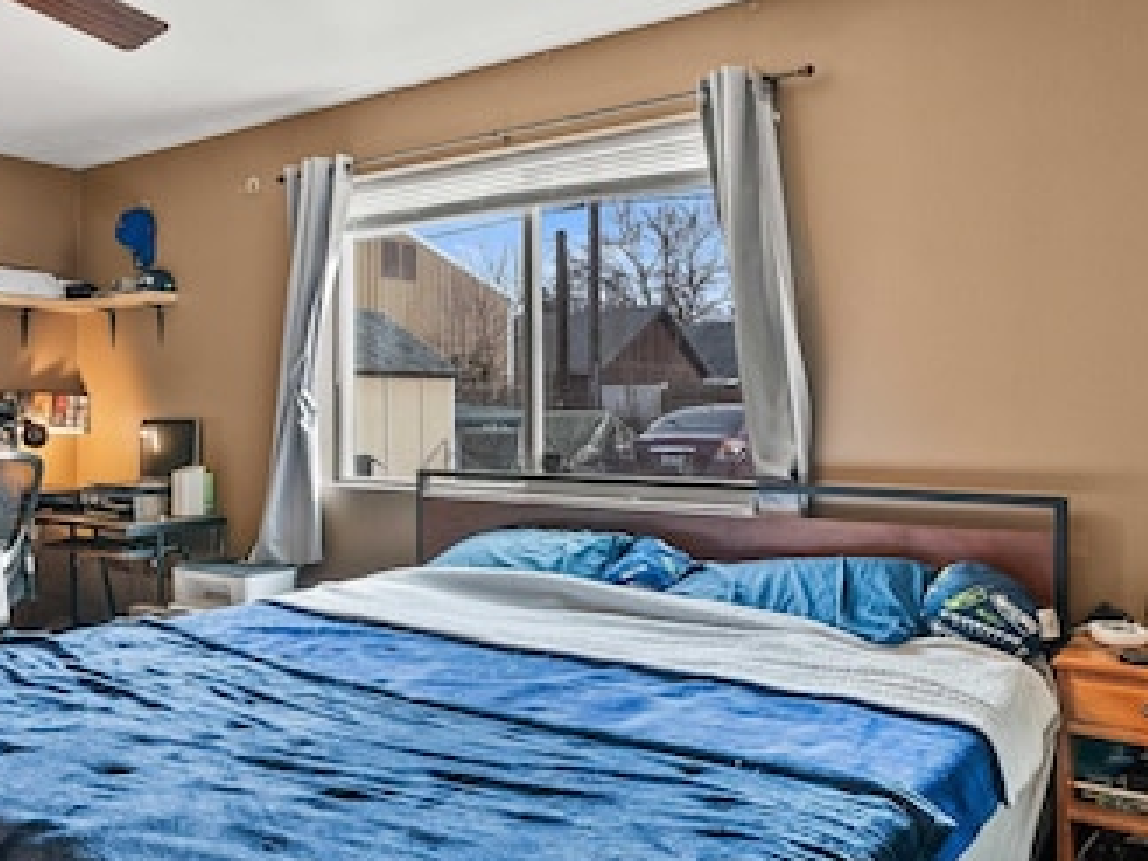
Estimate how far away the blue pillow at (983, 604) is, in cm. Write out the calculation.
Edges: (923, 598), (1046, 638)
Real size ≈ 31.6 cm
Apparent size = √((1046 − 923)² + (638 − 598)²) = 129 px
Focal length ≈ 1030 px
Distance = focal length × real size ÷ apparent size = 1030 × 31.6 ÷ 129 = 252.3 cm
